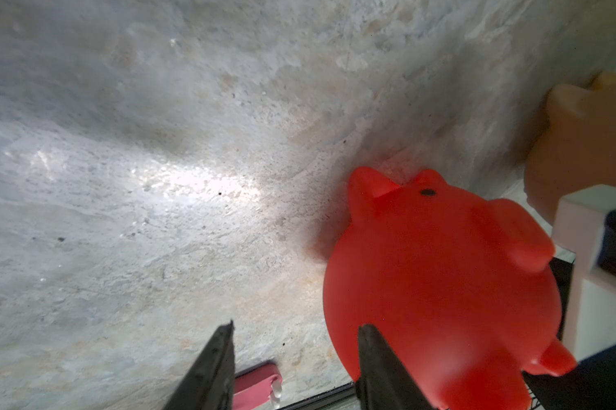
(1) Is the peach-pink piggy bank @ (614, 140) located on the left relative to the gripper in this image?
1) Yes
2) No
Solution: 2
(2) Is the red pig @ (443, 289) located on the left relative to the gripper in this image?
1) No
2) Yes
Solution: 1
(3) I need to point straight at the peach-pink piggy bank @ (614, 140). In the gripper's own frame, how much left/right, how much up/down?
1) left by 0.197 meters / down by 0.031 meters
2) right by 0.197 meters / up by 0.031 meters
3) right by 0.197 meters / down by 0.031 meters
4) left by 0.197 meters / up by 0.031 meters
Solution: 2
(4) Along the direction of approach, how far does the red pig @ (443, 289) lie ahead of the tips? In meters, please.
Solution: 0.018 meters
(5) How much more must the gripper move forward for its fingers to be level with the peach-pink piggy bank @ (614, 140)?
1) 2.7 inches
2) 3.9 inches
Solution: 2
